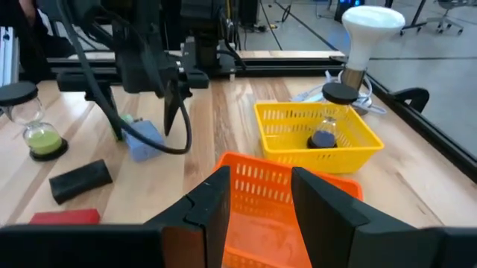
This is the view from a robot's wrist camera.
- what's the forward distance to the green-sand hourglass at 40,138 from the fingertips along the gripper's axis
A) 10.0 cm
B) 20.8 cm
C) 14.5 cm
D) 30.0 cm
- B
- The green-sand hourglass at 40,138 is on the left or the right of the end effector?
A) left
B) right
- A
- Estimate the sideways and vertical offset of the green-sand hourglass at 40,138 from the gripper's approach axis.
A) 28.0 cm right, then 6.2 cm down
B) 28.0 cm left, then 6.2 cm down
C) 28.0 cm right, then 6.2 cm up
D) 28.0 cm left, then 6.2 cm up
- B
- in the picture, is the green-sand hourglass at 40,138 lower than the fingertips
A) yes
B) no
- B
